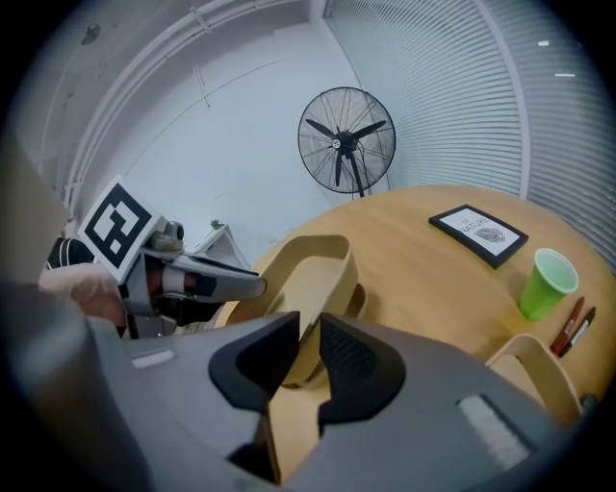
the spot at 393,200 or the tan container at pixel 308,274 farther away: The spot at 393,200.
lens-to-spot at 218,152 distance: 46 inches.
farther from camera (the spot at 385,340 vs the spot at 326,175): The spot at 326,175.
